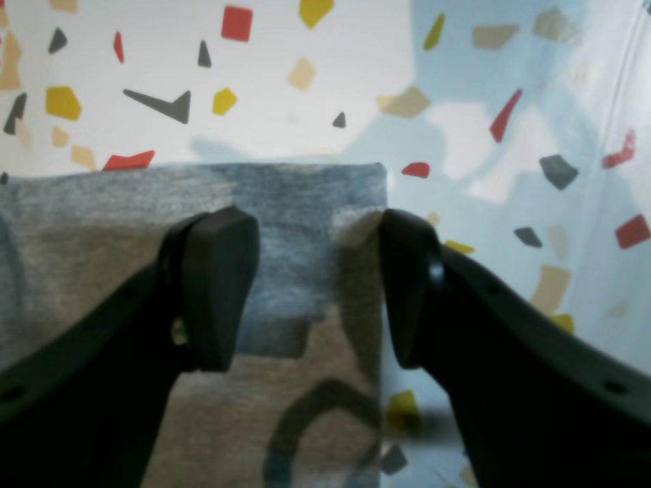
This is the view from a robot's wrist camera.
3D distance between the black letter located at (306, 407) and the surface at (51, 272):
9.9 centimetres
3D dist the surface at (340, 276) to the surface at (2, 358):
12.7 centimetres
estimated depth of the black letter located at (306, 407):
12.6 centimetres
the surface at (192, 311)/the surface at (340, 276) farther from lens:
the surface at (340, 276)
true distance the surface at (338, 65) to the surface at (118, 85):
6.7 centimetres
the surface at (330, 86) z distance from camera:
10.6 centimetres
direct distance the surface at (192, 311)–the surface at (330, 86):
7.2 centimetres
